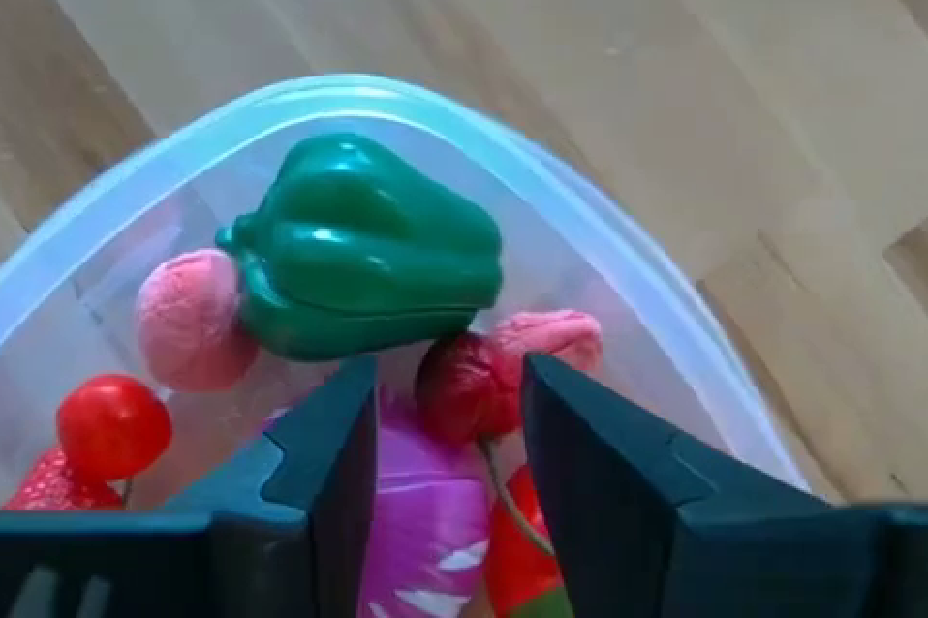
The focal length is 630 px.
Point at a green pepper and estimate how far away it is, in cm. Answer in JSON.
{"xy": [367, 250], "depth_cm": 11.7}
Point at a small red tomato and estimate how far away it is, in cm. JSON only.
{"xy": [111, 413], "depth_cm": 14.0}
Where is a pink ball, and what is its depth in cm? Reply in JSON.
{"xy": [198, 347], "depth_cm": 13.6}
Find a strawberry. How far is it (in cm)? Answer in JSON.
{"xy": [57, 491], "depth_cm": 14.1}
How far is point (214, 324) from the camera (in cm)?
13.6
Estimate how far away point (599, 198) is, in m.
0.17
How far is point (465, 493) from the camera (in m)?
0.12
